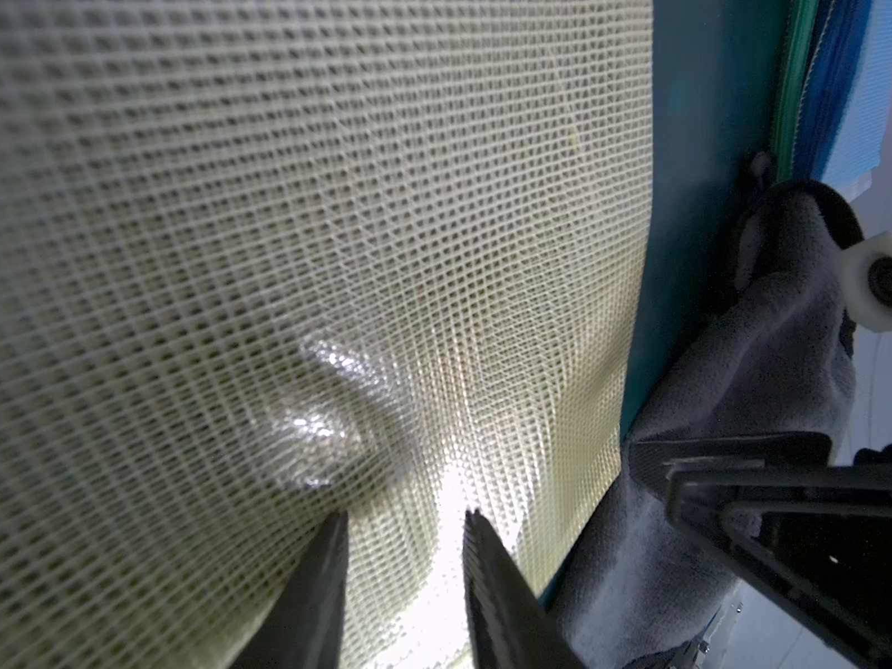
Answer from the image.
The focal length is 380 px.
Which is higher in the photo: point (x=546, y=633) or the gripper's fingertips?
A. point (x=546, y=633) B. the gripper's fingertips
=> B
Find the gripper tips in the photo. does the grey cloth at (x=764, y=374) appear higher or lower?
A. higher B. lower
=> A
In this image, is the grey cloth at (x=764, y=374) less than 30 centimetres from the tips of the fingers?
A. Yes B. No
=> A
